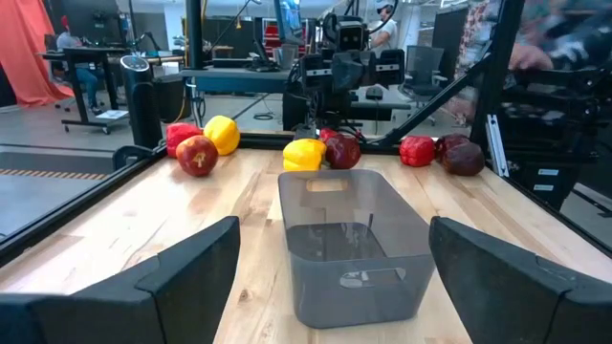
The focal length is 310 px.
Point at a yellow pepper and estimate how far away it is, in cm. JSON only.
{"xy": [222, 133], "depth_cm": 69.0}
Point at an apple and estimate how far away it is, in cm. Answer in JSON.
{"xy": [196, 149], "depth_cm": 56.7}
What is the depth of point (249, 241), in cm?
40.6
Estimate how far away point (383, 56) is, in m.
0.554
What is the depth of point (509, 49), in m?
0.642
